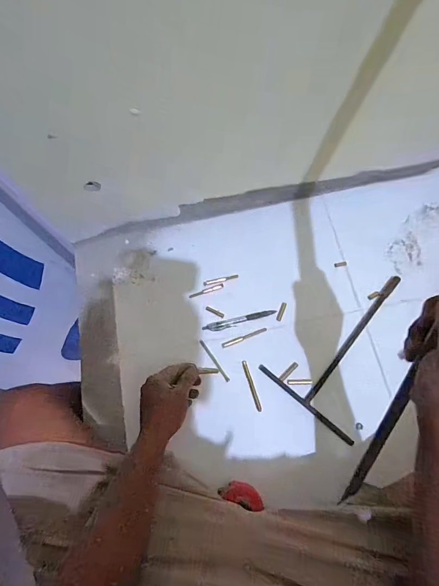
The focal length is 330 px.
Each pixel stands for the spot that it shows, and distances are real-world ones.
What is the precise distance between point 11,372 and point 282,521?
2.842ft

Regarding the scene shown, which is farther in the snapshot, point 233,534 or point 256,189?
point 256,189

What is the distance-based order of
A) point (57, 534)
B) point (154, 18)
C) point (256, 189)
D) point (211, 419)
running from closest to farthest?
point (57, 534) → point (154, 18) → point (211, 419) → point (256, 189)

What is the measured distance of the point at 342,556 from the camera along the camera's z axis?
379mm

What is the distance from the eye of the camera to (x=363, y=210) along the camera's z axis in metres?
0.70

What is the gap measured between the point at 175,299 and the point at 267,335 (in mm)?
220

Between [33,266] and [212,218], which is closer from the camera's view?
[212,218]

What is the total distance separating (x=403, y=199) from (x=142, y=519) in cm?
74.5

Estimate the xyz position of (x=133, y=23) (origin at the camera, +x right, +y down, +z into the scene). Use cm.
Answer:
(-11.8, -36.8, 45.5)

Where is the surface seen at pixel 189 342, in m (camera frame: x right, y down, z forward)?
(-0.066, 0.109, 0.733)

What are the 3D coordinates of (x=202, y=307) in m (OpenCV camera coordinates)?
(-0.032, 0.028, 0.645)

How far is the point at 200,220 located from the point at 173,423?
15.07 inches

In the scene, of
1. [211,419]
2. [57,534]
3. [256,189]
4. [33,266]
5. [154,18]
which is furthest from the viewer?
[33,266]

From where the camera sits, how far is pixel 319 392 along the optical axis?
0.59 meters

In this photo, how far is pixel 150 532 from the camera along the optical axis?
41.7 cm

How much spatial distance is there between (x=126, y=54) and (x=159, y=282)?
1.275ft

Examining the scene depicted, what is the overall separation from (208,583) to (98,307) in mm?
462

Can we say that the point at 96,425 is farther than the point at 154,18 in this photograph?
Yes

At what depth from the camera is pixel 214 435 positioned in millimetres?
574

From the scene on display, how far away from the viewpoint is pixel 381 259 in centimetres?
67.2

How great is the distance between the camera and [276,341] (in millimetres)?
620

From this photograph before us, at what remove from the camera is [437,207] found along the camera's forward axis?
2.275 ft

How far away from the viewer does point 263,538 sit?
41.6 centimetres
